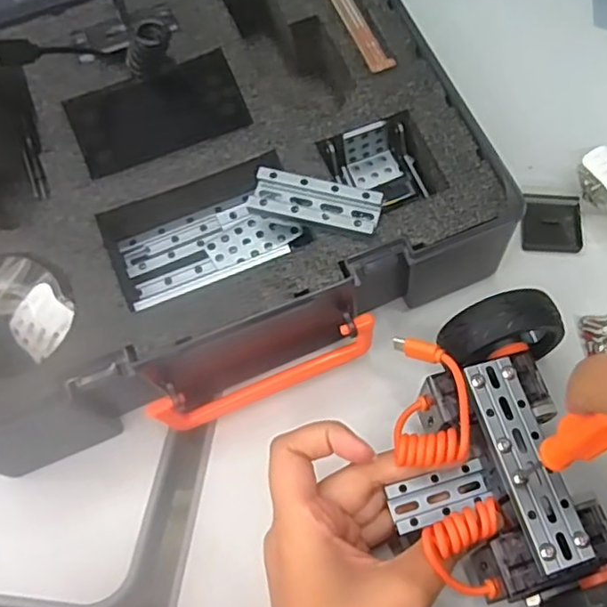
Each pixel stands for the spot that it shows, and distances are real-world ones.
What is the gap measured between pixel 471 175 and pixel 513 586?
200 millimetres

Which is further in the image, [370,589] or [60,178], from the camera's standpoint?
[60,178]

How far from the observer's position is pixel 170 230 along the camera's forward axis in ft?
1.170

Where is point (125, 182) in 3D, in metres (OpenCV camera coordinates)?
(-0.086, -0.060, 0.343)

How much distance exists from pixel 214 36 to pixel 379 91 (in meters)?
0.101

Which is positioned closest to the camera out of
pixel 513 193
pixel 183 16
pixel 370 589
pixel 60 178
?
pixel 370 589

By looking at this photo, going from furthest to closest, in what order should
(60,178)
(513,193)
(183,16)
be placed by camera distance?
(183,16)
(60,178)
(513,193)

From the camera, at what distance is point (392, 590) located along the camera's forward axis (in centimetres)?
24.2

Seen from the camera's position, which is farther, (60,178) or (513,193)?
(60,178)

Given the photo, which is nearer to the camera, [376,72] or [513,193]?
[513,193]

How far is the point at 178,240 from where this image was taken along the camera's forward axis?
0.353 meters

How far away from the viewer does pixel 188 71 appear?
1.216 feet

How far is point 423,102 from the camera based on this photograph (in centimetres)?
34.1

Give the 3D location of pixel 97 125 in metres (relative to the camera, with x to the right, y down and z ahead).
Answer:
(-0.106, -0.094, 0.368)

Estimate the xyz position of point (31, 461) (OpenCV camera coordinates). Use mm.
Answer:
(-132, 80, 334)

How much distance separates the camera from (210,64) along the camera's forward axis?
1.205 feet

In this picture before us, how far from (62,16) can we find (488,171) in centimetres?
25.9

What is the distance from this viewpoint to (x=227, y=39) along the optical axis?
0.374m

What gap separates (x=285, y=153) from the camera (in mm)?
338

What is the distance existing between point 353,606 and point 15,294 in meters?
0.234

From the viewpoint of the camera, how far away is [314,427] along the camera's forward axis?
276 millimetres

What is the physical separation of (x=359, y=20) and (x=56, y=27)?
16.9 cm

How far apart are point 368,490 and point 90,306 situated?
6.22 inches
